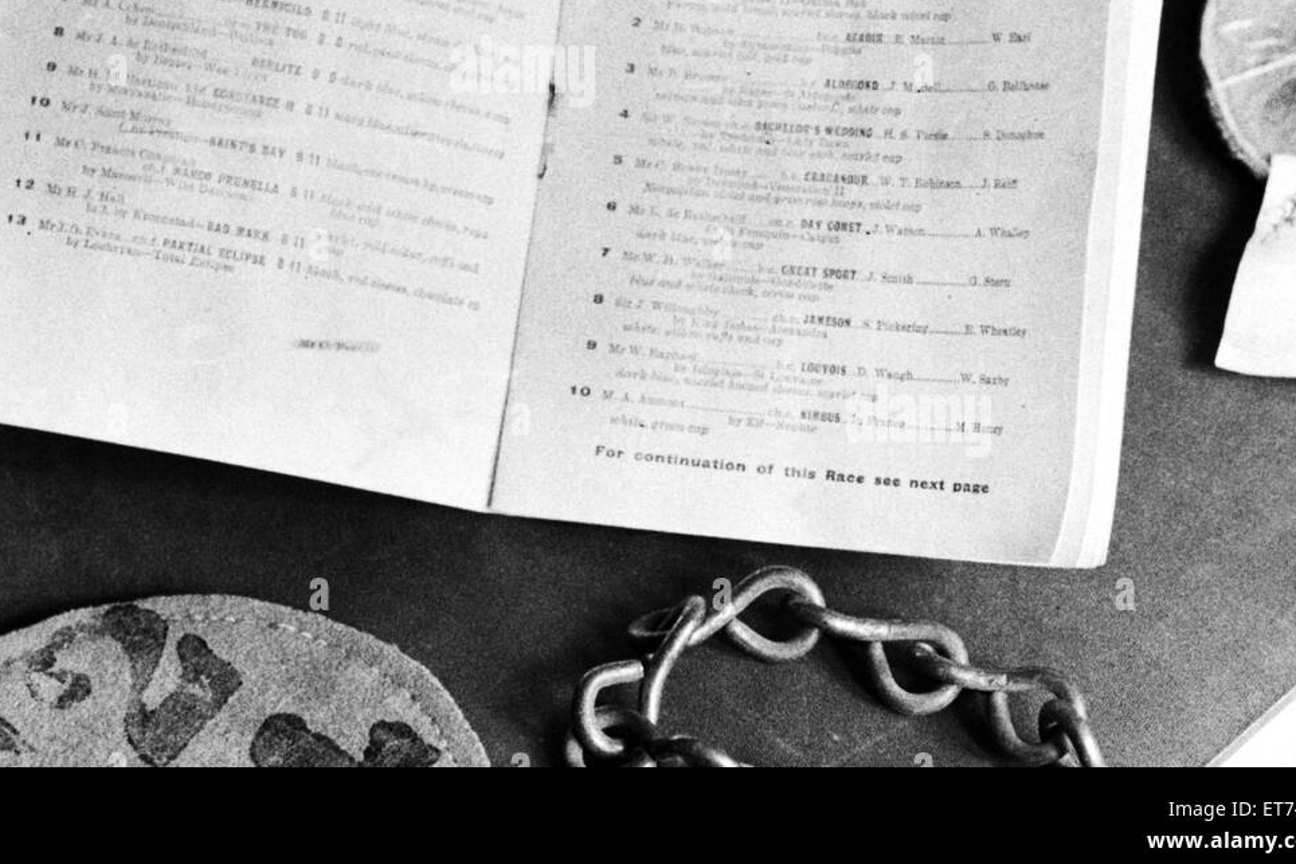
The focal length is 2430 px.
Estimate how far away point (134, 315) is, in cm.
48.8
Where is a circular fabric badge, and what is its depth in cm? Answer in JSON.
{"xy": [183, 695], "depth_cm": 49.3}
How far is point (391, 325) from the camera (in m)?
0.49
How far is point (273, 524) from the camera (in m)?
0.51
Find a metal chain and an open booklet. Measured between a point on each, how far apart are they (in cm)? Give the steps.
Metal chain: pixel (817, 620), depth ~ 48.9 cm
Open booklet: pixel (568, 113), depth ~ 51.0 cm
Offset in the image plane ~ 11.3 cm
Depth offset = 51.0 - 48.9 = 2.1 cm
Straight-line distance = sqrt(offset in the image plane**2 + depth offset**2) = sqrt(11.3**2 + 2.1**2) = 11.5 cm
